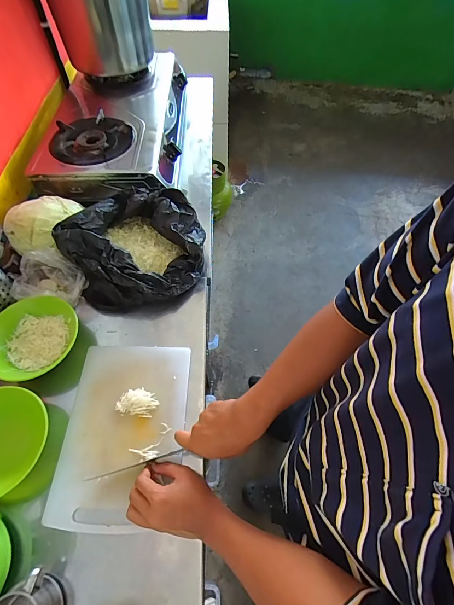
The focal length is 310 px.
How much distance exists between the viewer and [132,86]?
0.99 metres

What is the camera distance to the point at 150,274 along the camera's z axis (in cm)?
64.2

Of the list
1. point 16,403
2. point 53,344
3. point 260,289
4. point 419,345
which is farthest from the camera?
point 260,289

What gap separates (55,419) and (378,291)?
60.9 cm

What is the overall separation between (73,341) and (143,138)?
1.815ft

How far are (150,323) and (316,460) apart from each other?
1.434ft

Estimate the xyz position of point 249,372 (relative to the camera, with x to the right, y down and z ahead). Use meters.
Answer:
(0.102, 0.313, 1.398)

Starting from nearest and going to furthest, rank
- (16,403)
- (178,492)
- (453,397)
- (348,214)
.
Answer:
(453,397) → (178,492) → (16,403) → (348,214)

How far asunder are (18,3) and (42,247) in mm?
696

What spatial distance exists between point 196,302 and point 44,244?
34.0 cm

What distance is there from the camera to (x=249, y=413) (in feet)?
1.42

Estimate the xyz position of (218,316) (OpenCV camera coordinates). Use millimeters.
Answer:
(-42, 72, 1543)

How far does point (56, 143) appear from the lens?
81.7 cm

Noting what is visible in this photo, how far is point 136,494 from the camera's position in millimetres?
459

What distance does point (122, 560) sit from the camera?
18.06 inches

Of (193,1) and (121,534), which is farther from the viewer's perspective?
(193,1)

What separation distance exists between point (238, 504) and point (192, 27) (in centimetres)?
182.3

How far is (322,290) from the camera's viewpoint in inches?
64.61

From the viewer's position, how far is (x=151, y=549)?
466mm

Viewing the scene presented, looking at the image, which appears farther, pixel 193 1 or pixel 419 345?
pixel 193 1

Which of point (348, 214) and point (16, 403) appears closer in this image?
point (16, 403)

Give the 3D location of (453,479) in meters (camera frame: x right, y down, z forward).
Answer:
(0.150, 0.117, 0.206)

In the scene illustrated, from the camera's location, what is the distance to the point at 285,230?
1.83 meters
